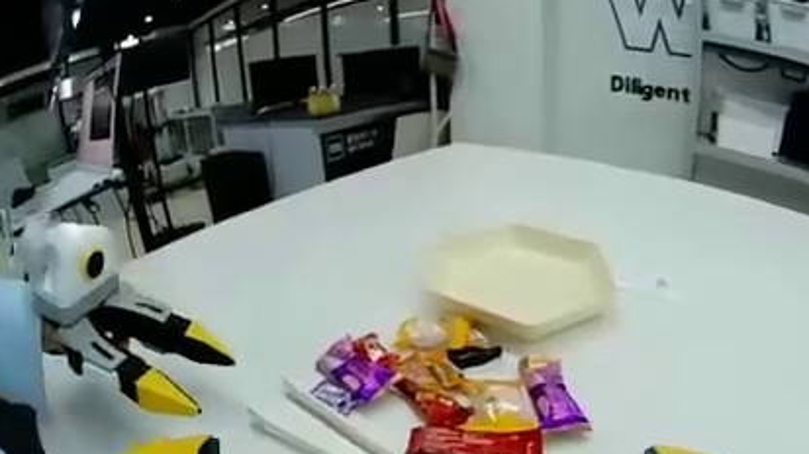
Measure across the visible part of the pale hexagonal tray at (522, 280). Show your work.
Real size ≈ 20.2 cm
Opposite edges: (429, 282), (614, 282)
Apparent size = 614 - 429 = 185 px
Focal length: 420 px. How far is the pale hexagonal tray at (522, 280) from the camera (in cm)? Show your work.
Depth = focal length · real size / apparent size = 420 · 20.2 / 185 = 45.9 cm
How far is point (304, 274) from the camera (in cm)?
52.0
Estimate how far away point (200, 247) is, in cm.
62.8
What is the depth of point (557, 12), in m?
2.188
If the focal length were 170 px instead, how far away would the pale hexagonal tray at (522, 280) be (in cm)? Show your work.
Depth = focal length · real size / apparent size = 170 · 20.2 / 185 = 18.6 cm
